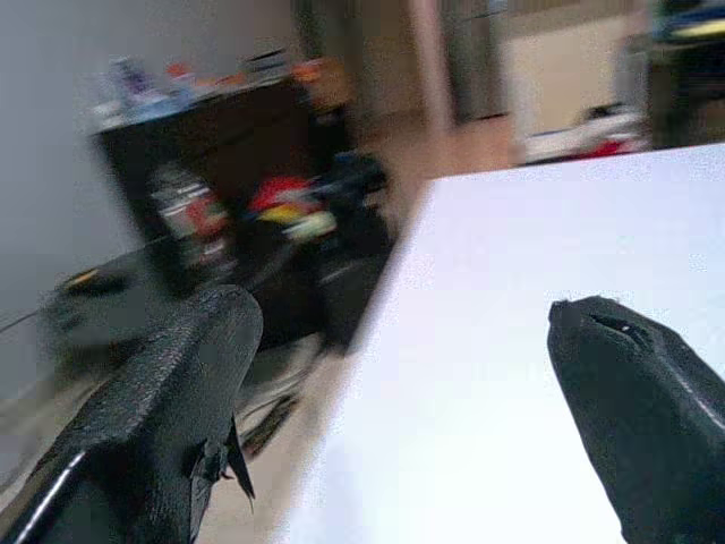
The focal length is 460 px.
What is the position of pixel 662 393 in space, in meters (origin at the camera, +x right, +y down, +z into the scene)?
(0.043, 0.018, 0.067)

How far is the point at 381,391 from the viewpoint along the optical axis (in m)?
0.311

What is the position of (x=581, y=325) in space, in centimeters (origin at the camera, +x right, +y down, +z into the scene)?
(4.0, 1.0, 8.5)

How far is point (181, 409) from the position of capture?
65mm

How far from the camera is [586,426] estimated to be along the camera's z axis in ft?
0.283

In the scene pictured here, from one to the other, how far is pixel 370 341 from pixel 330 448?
109mm

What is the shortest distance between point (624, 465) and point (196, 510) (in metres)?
0.068

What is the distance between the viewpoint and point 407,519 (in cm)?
22.6

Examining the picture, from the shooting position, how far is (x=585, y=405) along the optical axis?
0.283 feet

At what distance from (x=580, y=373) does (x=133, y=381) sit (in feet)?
0.254

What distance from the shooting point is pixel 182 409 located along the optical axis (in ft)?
0.213

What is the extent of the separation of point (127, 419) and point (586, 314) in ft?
0.247

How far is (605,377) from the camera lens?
3.14 inches

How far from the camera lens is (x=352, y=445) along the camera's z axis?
27.4 cm

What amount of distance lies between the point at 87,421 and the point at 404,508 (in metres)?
0.210

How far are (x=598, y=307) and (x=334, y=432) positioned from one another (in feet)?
0.769

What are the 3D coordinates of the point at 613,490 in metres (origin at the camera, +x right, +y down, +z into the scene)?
(0.042, 0.037, 0.079)

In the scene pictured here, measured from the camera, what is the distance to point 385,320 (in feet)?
1.297
